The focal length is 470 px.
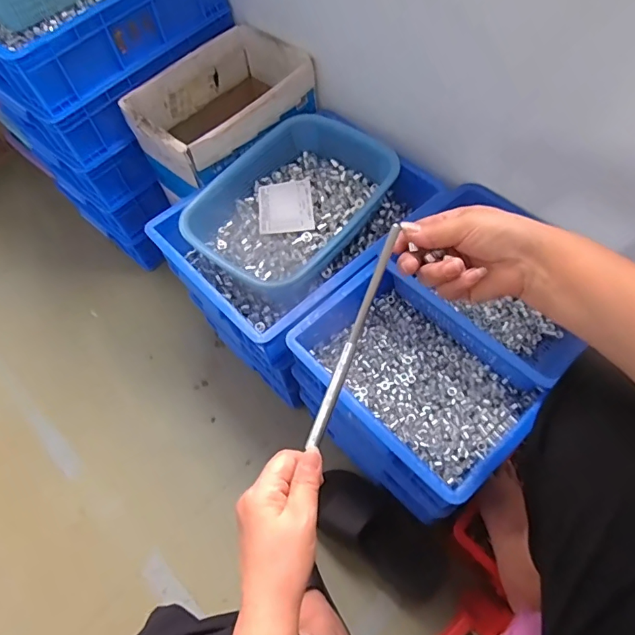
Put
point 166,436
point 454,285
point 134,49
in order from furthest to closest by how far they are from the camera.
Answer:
point 166,436
point 134,49
point 454,285

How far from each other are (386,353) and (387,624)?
434 millimetres

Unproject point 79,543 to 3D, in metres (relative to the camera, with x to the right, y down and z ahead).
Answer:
(-0.418, 0.397, 0.820)

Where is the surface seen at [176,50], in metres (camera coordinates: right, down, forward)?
(-0.259, -0.491, 0.859)

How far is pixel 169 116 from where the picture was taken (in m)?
0.89

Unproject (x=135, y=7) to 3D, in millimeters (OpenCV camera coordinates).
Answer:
(-295, -503, 757)

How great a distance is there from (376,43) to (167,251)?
0.46m

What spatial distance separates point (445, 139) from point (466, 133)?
4.4cm

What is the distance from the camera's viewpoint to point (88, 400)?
94.7cm

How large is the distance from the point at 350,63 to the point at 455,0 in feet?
0.74

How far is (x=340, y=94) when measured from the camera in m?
0.85

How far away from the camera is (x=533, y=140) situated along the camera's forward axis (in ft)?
2.14

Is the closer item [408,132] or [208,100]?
[408,132]

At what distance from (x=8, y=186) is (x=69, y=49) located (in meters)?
0.84

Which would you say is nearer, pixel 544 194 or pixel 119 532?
pixel 544 194

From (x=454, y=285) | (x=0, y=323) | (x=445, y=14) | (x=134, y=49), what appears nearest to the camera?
(x=454, y=285)

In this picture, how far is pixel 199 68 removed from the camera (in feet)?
2.88

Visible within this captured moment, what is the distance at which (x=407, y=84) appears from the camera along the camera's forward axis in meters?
0.73

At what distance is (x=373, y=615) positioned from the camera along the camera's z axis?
747 millimetres

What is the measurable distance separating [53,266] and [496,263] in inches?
43.64

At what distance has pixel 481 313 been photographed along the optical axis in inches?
27.45

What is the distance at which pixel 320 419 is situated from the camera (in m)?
0.40

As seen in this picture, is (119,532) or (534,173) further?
(119,532)
